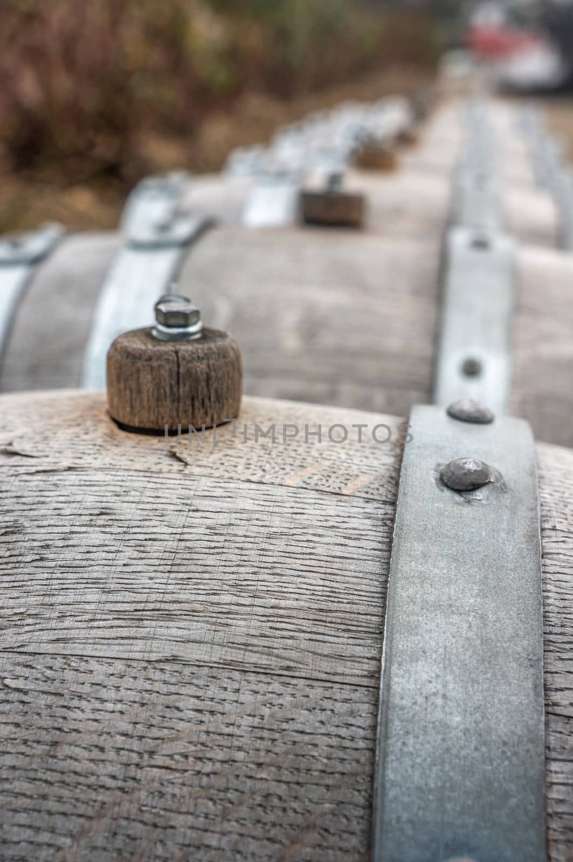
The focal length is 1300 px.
Q1. Which one is closer to the lens, the spot at pixel <216, 659> or the silver metal strap located at <475, 319>, in this image?
A1. the spot at pixel <216, 659>

Q2. Tell me: the bung plug on barrel located at <174, 373> or the metal band on barrel located at <140, 269>, which is nearer the camera?
A2. The bung plug on barrel.

Q3. Does the spot at pixel <415, 304> fall at a range of less than 2000 mm from the camera? Answer yes or no.
A3. yes

Q4. distance the bung plug on barrel located at <174, 373> and the silver metal strap located at <475, 319>
Answer in millimetres.
A4. approx 266 mm

Q5. depth of the spot at pixel <165, 486>
Answer in millimetres.
A5. The spot at pixel <165, 486> sits about 546 mm away.

Q6. What is the depth value of the spot at pixel <206, 372> (millimetres)?
A6. 581 mm.

Q7. Next, the distance between the metal band on barrel located at <140, 269> and the spot at pixel <165, 486>. Answer in millimetres.
A7. Roughly 318 mm in a straight line.

Q8. I'd like to know the distance between the spot at pixel <206, 372> and the spot at pixel <216, 659>. Answer in millimetres.
A8. It's about 142 mm.

